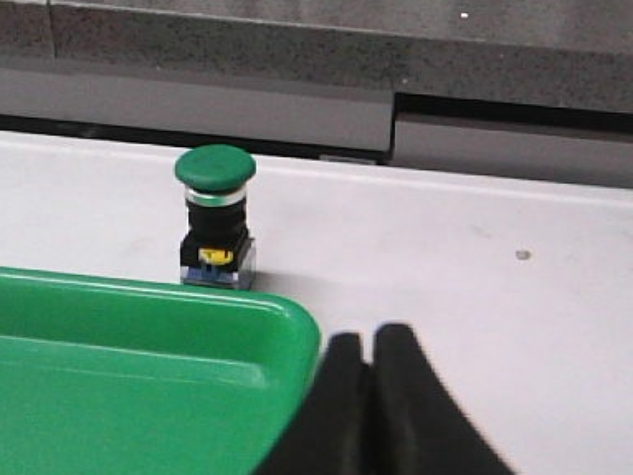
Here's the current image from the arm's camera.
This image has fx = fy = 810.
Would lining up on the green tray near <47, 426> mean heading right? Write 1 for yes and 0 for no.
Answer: 0
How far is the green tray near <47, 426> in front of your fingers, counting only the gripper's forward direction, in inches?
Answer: 7.0
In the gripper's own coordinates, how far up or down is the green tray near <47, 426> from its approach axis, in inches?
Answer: down: 5.7
